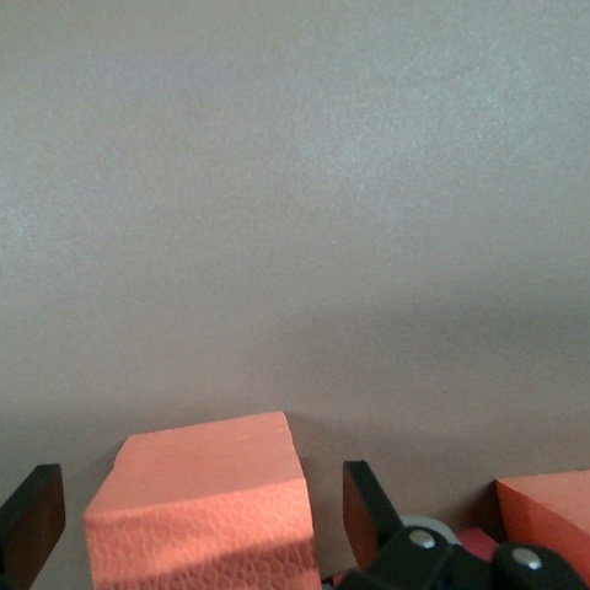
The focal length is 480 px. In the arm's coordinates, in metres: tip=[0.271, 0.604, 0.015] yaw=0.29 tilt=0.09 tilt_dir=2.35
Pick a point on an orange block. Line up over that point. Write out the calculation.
Orange block: at (202, 507)
Spot straight below the gripper: (205, 470)
Error right in the picture ≈ 0.003 m
Error up in the picture ≈ 0.007 m (measured in the arm's xy plane; from this camera angle, the point appears below the landing spot)
Picture right, in the arm's axes = (cos(yaw), sin(yaw)) = (cos(0.29), sin(0.29)) = (0.958, 0.286)
Picture up, in the arm's axes = (-sin(yaw), cos(yaw)) = (-0.286, 0.958)
Move = error right × picture right + error up × picture up = 0.003 × (0.958, 0.286) + 0.007 × (-0.286, 0.958) = (0.001, 0.008) m
Goal = tip + move = (0.271, 0.604) + (0.001, 0.008) = (0.272, 0.612) m
Distance to move = √(0.001² + 0.008²) = 0.008 m
Lined up already (within 0.02 m)? 0.008 < 0.02, so yes
